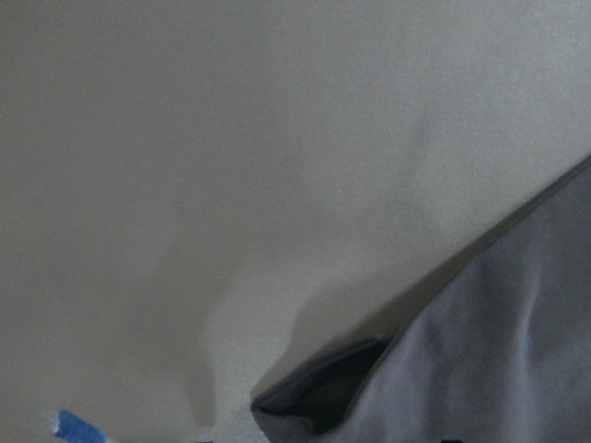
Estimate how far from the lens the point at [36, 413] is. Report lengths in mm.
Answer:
153 millimeters
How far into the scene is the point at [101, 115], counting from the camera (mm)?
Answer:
144 millimeters
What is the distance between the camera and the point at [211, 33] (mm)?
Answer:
144 millimeters
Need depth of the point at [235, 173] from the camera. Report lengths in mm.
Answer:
149 millimeters
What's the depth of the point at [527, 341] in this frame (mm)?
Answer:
164 millimeters
